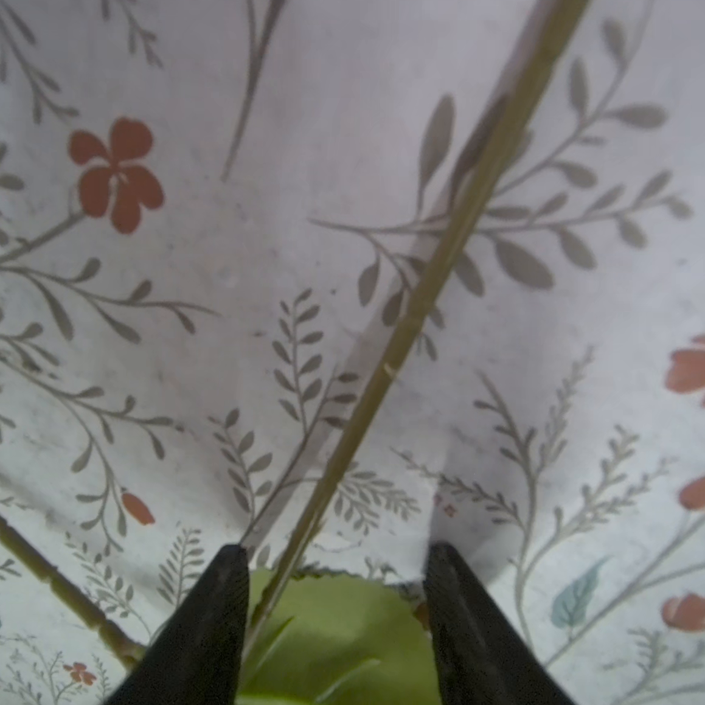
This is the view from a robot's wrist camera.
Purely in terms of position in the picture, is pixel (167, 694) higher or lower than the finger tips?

Lower.

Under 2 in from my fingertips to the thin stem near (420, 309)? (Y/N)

N.

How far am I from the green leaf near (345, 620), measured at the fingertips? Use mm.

20 mm.

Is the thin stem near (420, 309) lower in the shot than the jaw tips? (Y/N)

N.

